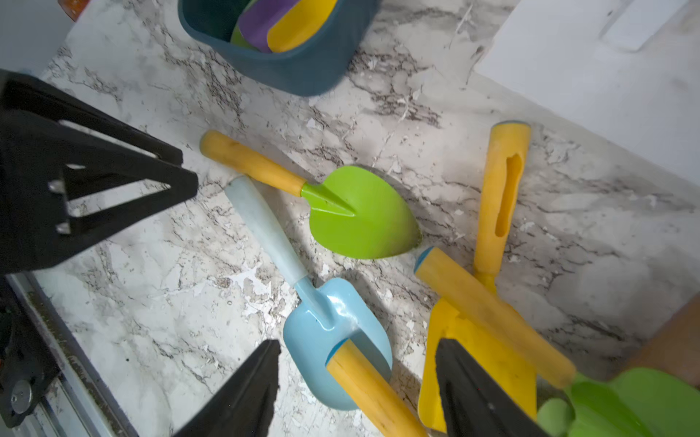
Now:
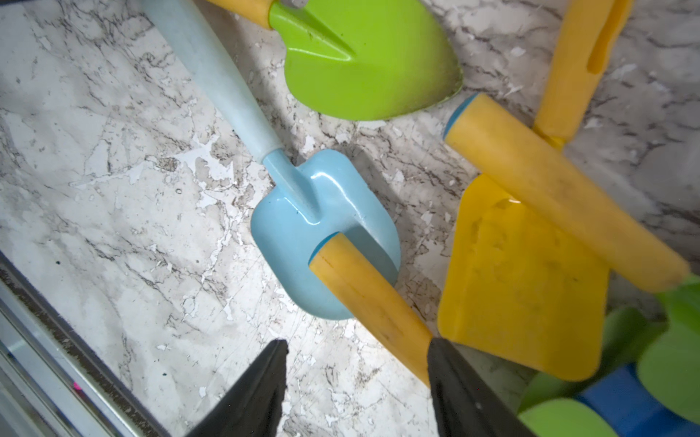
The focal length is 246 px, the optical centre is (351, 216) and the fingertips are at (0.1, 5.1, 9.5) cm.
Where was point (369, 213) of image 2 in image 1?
[368, 323]
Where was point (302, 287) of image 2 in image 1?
[320, 382]
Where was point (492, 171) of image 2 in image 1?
[447, 297]
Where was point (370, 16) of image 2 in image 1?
[365, 191]
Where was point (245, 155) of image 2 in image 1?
[280, 277]
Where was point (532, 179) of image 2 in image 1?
[469, 307]
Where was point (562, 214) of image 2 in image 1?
[492, 331]
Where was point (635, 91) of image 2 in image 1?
[537, 239]
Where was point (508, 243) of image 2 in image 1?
[468, 345]
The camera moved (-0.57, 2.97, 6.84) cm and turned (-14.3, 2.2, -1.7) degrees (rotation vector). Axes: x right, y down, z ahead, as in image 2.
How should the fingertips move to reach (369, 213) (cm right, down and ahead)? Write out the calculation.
Same point in image 1: (368, 323)
Lens distortion: small, but non-square pixels can throw off triangulation
Depth ≈ 13.6 cm
Right of the camera = (x - centre x) · depth / focal length = (369 - 351) · 13.6 / 246 = 1.0 cm
Down from the camera = (y - centre y) · depth / focal length = (213 - 216) · 13.6 / 246 = -0.2 cm
From the fingertips = (right, down, depth) - fingertips = (1.0, -0.2, 13.6) - (0.1, 5.1, 9.5) = (0.9, -5.3, 4.1) cm
If I closed now, would that point be between the fingertips? no
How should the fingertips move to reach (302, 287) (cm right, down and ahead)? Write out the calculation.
Same point in image 1: (320, 382)
Lens distortion: small, but non-square pixels can throw off triangulation
Depth ≈ 14.5 cm
Right of the camera ≈ -2.9 cm
Down from the camera ≈ 3.9 cm
From the fingertips = (right, down, depth) - fingertips = (-2.9, 3.9, 14.5) - (0.1, 5.1, 9.5) = (-3.0, -1.2, 5.0) cm
If I closed now, would that point be between the fingertips? no
